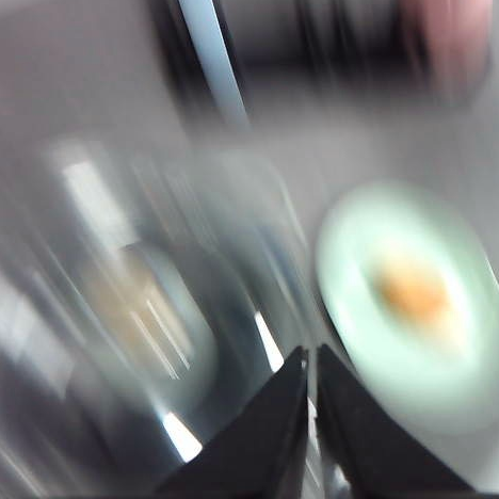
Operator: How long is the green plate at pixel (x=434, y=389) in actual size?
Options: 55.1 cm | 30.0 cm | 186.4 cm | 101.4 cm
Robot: 30.0 cm
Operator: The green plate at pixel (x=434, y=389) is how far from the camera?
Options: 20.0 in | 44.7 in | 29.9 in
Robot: 20.0 in
